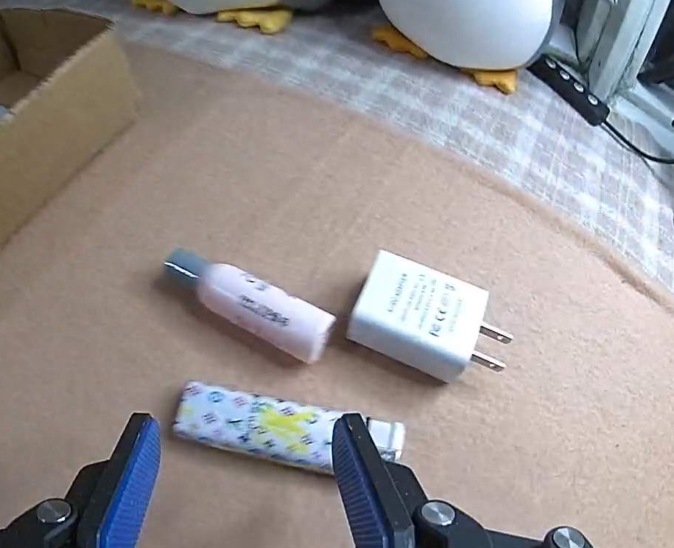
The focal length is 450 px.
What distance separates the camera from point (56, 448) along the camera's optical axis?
148 millimetres

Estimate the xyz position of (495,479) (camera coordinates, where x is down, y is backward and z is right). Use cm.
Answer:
(7.7, -15.8, 6.5)

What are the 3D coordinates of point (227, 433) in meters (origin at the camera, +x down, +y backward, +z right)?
(0.056, -0.150, -0.038)

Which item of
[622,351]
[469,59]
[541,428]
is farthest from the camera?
[469,59]

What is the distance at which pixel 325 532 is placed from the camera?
14.4 centimetres

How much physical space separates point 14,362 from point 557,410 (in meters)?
0.24

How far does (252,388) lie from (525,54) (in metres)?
0.26

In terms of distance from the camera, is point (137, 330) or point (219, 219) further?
point (219, 219)

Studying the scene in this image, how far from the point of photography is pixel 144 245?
0.654 feet

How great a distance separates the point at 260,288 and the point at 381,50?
0.703 feet

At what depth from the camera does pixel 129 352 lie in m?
0.17

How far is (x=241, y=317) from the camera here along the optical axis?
169mm

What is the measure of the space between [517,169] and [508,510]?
0.584 ft

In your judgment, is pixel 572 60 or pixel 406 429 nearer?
pixel 406 429

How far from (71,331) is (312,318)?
4.27 inches

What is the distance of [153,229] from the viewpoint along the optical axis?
0.669ft

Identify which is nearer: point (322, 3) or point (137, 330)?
point (137, 330)

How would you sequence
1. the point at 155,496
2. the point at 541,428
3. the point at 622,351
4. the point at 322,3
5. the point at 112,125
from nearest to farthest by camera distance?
the point at 155,496
the point at 541,428
the point at 622,351
the point at 112,125
the point at 322,3

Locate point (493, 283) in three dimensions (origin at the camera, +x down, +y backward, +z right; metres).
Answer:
(0.003, -0.202, 0.073)

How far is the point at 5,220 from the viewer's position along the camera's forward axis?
0.18 meters

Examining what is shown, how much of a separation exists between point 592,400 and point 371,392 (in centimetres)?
10.4

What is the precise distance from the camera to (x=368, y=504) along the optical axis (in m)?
0.08

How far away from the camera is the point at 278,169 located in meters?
0.23
